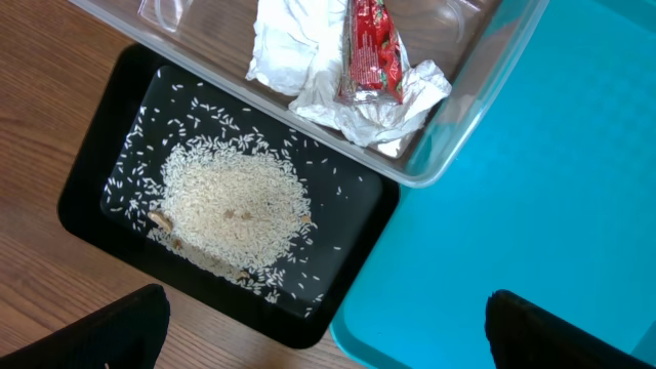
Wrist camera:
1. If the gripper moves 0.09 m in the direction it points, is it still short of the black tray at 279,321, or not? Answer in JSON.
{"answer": true}
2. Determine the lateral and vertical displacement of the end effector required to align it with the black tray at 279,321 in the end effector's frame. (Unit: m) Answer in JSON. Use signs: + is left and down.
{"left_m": 0.049, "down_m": 0.195}
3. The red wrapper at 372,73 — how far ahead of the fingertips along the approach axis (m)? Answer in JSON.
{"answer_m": 0.204}
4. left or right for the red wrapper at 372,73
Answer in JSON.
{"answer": "right"}
